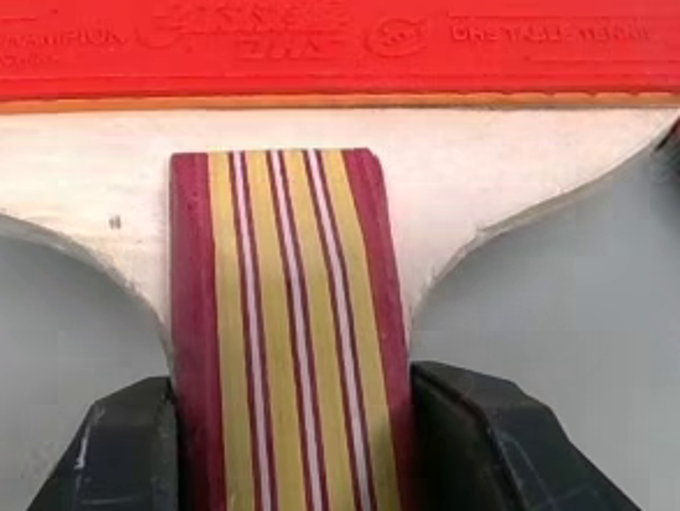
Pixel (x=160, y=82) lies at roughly 10.8 centimeters from the camera.
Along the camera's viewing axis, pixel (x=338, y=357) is 8.8 centimeters out.
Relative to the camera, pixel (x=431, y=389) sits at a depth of 9.1 centimeters.
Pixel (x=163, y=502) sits 6.7 centimeters from the camera.
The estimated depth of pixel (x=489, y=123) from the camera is 11.5 centimeters.
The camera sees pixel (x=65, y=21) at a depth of 10.9 centimeters.
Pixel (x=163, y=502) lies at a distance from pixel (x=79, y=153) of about 5.0 centimeters.
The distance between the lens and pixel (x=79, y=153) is 10.3 centimeters.
